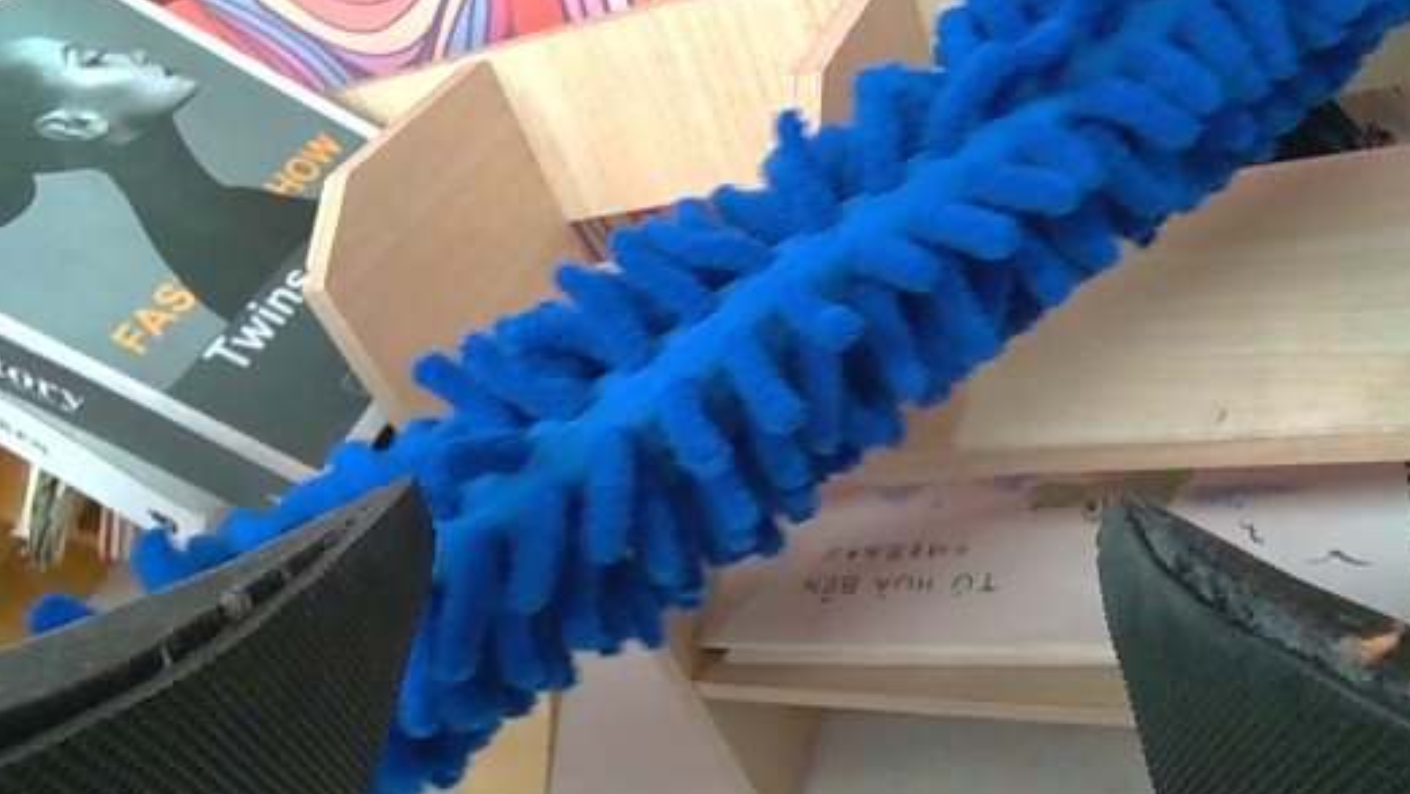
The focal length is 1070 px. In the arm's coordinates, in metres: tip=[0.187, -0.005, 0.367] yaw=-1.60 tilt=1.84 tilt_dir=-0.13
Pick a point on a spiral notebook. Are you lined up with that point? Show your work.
Spiral notebook: pixel (1049, 581)
Spot straight below the gripper: below the picture
Error right in the picture ≈ 0.037 m
Error up in the picture ≈ 0.187 m
Picture right, in the arm's axes = (cos(yaw), sin(yaw)) = (cos(-1.60), sin(-1.60)) = (-0.029, -1.000)
Picture up, in the arm's axes = (-sin(yaw), cos(yaw)) = (1.000, -0.029)
Move = error right * picture right + error up * picture up = 0.037 * (-0.029, -1.000) + 0.187 * (1.000, -0.029) = (0.186, -0.042) m
New position = tip + move = (0.187, -0.005) + (0.186, -0.042) = (0.373, -0.047) m
Distance to move = sqrt(0.186^2 + (-0.042)^2) = 0.191 m
Lined up (within 0.02 m)? 0.191 >= 0.02, so no
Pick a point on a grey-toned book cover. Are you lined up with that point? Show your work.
Grey-toned book cover: pixel (103, 244)
Spot straight below the gripper: below the picture
Error right in the picture ≈ -0.260 m
Error up in the picture ≈ 0.241 m
Picture right, in the arm's axes = (cos(yaw), sin(yaw)) = (cos(-1.60), sin(-1.60)) = (-0.029, -1.000)
Picture up, in the arm's axes = (-sin(yaw), cos(yaw)) = (1.000, -0.029)
Move = error right * picture right + error up * picture up = -0.260 * (-0.029, -1.000) + 0.241 * (1.000, -0.029) = (0.249, 0.253) m
New position = tip + move = (0.187, -0.005) + (0.249, 0.253) = (0.436, 0.248) m
Distance to move = sqrt(0.249^2 + 0.253^2) = 0.355 m
Lined up (within 0.02 m)? 0.355 >= 0.02, so no
